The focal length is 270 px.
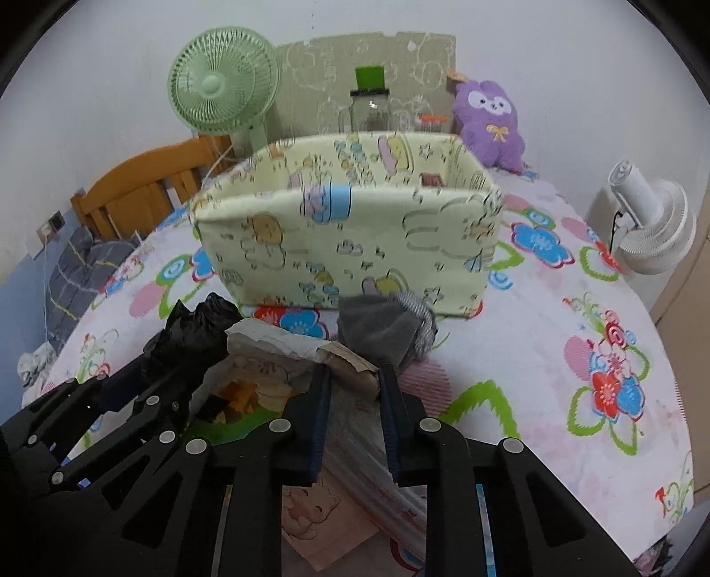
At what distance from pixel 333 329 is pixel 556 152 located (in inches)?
27.41

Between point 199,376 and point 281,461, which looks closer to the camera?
point 281,461

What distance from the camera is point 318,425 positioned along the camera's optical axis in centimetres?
7.9

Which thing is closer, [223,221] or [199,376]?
[199,376]

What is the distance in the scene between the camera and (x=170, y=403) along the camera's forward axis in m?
0.098

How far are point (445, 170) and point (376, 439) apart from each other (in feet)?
0.784

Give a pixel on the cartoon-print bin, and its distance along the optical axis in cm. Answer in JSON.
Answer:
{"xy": [355, 249], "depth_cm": 15.6}

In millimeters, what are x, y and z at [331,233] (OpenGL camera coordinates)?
(-12, 39, -149)

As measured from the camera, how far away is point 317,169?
0.850ft

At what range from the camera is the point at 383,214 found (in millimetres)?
135

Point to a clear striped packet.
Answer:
(355, 422)

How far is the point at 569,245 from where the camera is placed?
0.790ft

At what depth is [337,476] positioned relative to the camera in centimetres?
11.0

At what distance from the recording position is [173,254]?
305 mm

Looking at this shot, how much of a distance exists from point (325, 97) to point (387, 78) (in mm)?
146

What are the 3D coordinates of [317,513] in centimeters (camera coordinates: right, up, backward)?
(-1.7, -10.1, -10.3)

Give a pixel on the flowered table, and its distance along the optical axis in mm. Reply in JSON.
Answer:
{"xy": [577, 311], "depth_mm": 178}

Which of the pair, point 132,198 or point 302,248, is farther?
point 132,198

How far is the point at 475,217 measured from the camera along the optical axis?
0.126m

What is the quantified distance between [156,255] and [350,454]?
1.214ft

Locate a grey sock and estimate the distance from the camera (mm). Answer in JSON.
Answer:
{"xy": [384, 326], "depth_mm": 132}
